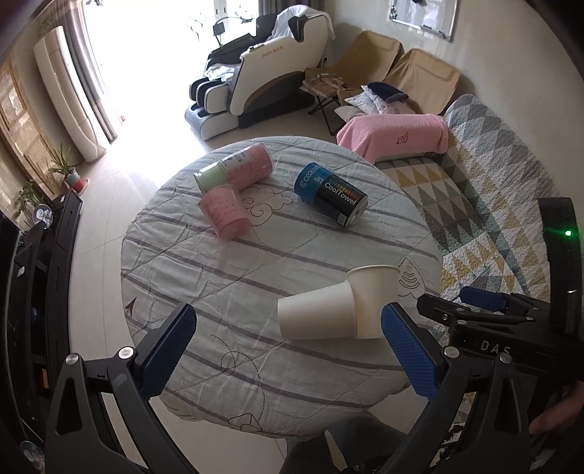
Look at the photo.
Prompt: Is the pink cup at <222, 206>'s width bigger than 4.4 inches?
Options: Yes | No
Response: No

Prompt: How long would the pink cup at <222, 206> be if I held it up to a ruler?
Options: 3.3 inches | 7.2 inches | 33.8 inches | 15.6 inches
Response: 3.3 inches

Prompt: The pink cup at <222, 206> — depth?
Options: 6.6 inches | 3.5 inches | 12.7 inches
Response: 12.7 inches

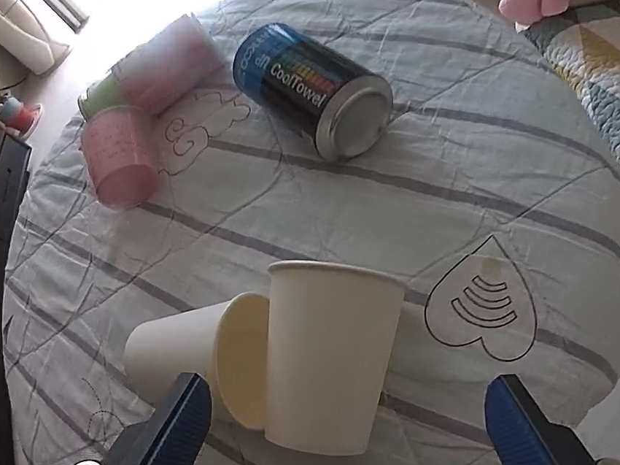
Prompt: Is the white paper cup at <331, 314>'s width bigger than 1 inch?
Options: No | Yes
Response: Yes

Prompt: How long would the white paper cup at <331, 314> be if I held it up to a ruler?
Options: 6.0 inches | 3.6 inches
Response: 3.6 inches

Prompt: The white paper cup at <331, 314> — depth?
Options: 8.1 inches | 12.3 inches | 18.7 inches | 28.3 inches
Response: 8.1 inches

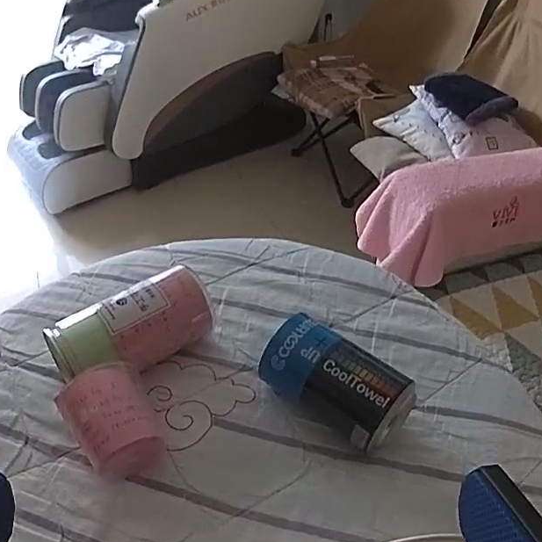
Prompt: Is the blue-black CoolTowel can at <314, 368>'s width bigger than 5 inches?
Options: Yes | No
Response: No

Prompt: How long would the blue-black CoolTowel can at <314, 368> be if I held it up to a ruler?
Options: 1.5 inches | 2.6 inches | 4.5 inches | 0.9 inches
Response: 4.5 inches

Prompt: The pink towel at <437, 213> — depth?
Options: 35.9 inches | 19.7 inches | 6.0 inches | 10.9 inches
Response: 35.9 inches

